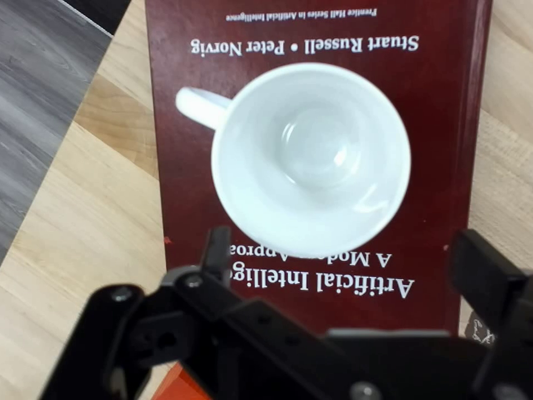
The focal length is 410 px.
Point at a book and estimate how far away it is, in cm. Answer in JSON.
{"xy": [409, 43], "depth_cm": 22.8}
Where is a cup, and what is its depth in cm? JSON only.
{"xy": [310, 151], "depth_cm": 24.7}
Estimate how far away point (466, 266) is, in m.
0.146
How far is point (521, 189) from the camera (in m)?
0.268
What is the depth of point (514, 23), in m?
0.248
